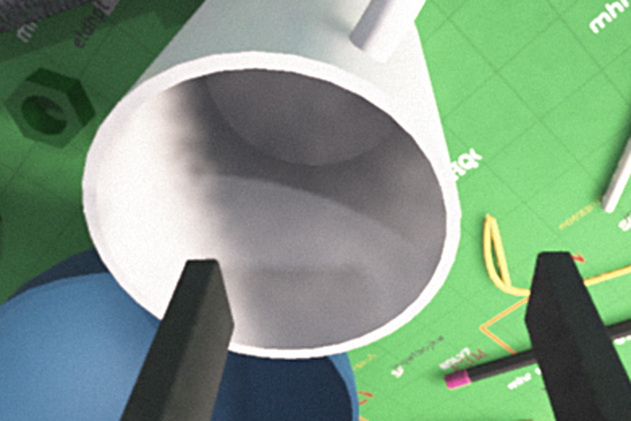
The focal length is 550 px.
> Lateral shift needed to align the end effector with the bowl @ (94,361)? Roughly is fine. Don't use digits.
Left fifteen centimetres.
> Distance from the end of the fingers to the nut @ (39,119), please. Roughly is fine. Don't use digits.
Nineteen centimetres.
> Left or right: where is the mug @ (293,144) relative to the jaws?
Left.
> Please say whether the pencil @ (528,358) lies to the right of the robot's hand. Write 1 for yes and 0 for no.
1
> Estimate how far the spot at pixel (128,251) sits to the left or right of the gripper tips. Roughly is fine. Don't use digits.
Left six centimetres.
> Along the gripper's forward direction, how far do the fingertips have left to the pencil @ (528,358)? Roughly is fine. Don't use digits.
Thirteen centimetres.
